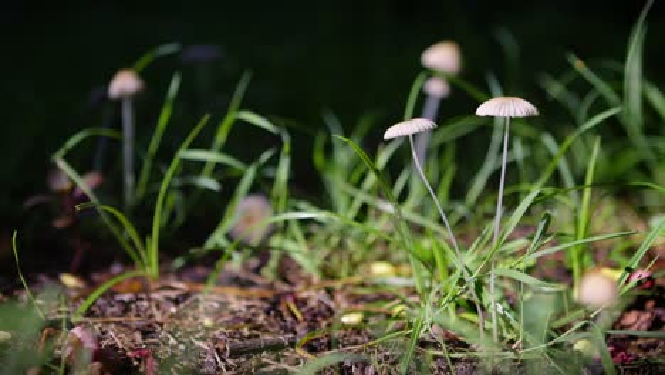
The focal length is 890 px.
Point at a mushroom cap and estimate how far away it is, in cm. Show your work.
Location: (506, 108)
Opposite edges: (478, 107), (537, 110)
Span in pixels = sqrt((537 - 478)^2 + (110 - 107)^2) = 59 px
Physical span ≈ 1.7 cm
Depth = focal length * physical span / span in pixels = 890 * 1.7 / 59 = 25.6 cm
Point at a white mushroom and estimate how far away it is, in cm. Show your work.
Location: (502, 111)
Opposite edges: (496, 341), (507, 97)
Span in pixels = sqrt((507 - 496)^2 + (341 - 97)^2) = 244 px
Physical span ≈ 6.9 cm
Depth = focal length * physical span / span in pixels = 890 * 6.9 / 244 = 25.2 cm
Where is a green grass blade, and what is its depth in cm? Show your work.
Location: (164, 196)
Opposite edges: (148, 273), (205, 115)
Span in pixels = sqrt((205 - 148)^2 + (273 - 115)^2) = 168 px
Physical span ≈ 6.0 cm
Depth = focal length * physical span / span in pixels = 890 * 6.0 / 168 = 31.8 cm
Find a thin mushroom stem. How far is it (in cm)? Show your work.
Location: (499, 223)
Opposite edges: (493, 337), (507, 118)
Span in pixels = sqrt((507 - 493)^2 + (337 - 118)^2) = 219 px
Physical span ≈ 6.4 cm
Depth = focal length * physical span / span in pixels = 890 * 6.4 / 219 = 26.0 cm
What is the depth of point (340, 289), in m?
0.337
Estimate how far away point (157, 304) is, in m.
0.311
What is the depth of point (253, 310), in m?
0.315
